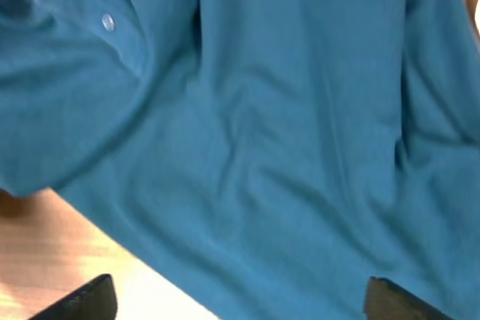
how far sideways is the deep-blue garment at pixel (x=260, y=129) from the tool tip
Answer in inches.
right by 0.4 inches

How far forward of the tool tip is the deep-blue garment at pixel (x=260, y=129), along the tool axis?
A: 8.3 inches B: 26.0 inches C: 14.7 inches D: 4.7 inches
A

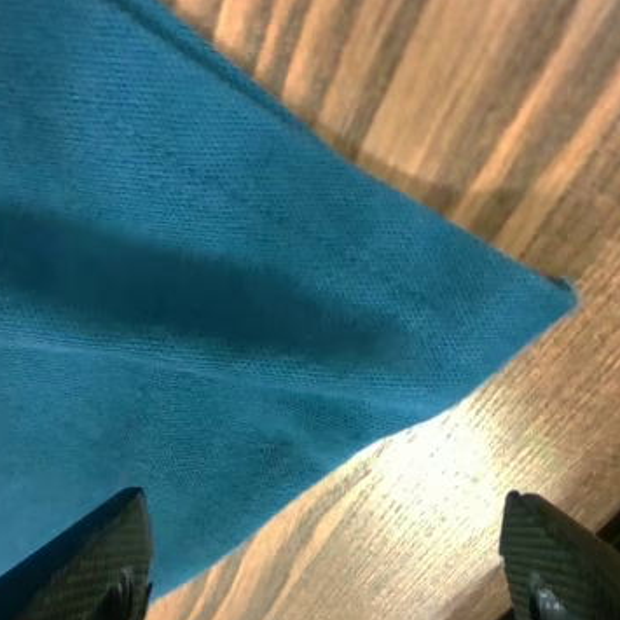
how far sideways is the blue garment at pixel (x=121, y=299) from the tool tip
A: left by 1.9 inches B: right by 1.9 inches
A

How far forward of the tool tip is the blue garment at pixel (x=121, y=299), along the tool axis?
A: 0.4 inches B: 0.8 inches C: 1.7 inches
C

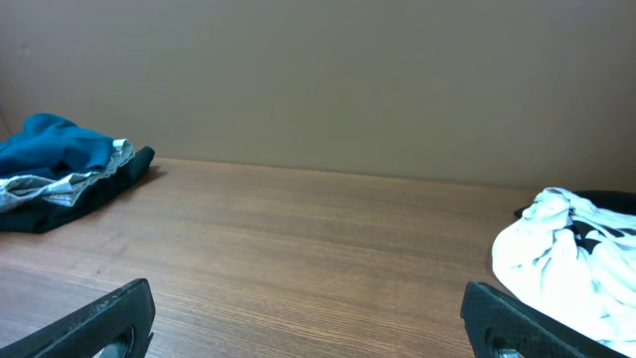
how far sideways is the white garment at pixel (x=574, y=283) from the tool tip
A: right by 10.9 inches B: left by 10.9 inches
A

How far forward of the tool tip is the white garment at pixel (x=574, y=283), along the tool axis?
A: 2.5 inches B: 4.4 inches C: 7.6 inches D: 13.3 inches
C

